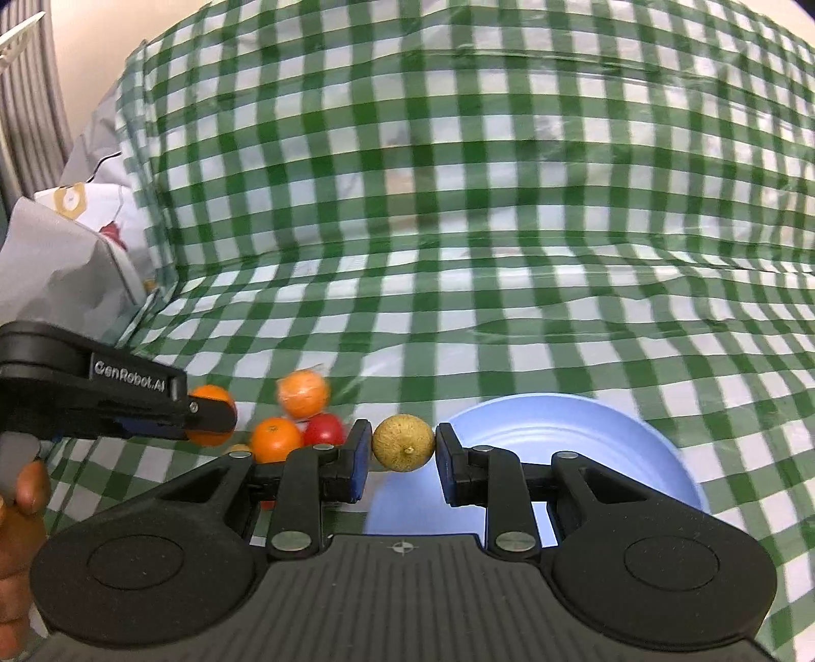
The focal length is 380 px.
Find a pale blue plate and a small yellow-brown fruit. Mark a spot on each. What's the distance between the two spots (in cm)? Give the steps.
Pale blue plate: at (561, 433), depth ≈ 23.4 cm
Small yellow-brown fruit: at (404, 442), depth ≈ 13.1 cm
Gap across the image ≈ 10.8 cm
Depth gap = 23.4 - 13.1 = 10.3 cm
Total distance = √(gap across the image² + depth gap²) = √(10.8² + 10.3²) = 14.9 cm
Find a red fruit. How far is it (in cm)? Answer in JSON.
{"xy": [326, 429], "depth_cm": 25.6}
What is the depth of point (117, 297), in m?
0.395
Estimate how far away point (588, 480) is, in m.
0.080
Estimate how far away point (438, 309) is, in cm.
37.1
